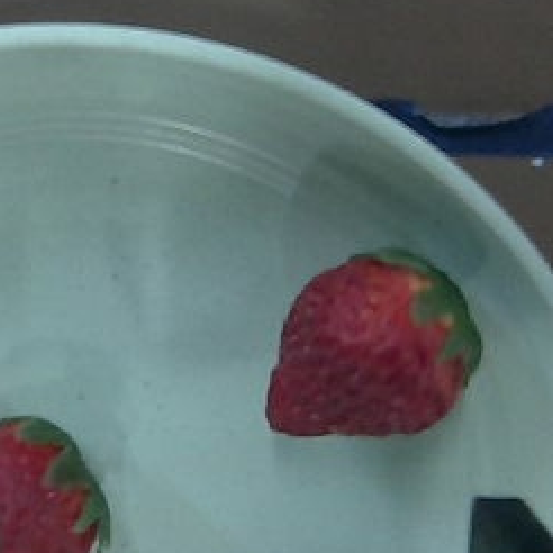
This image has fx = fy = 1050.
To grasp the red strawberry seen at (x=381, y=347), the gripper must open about 34 mm.
